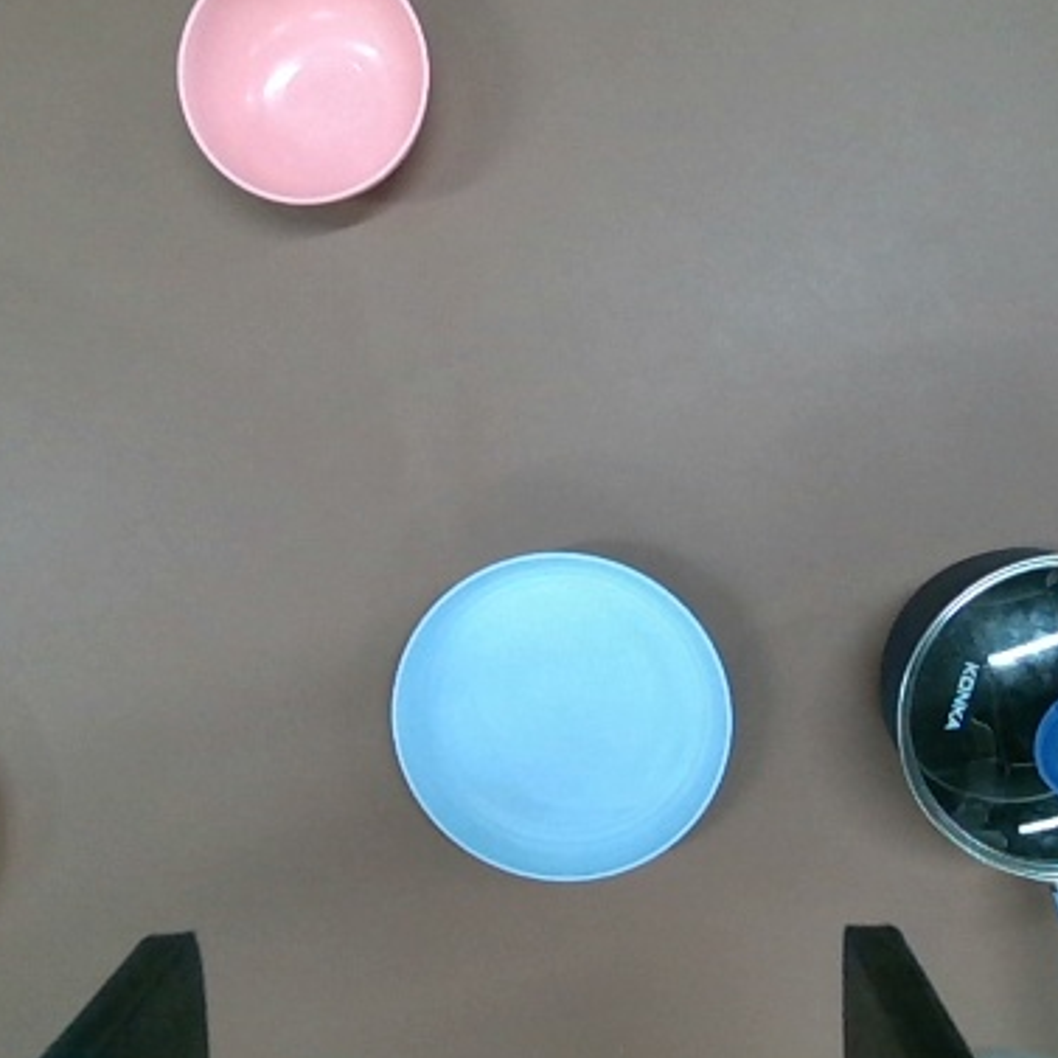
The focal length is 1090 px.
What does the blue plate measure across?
19.8cm.

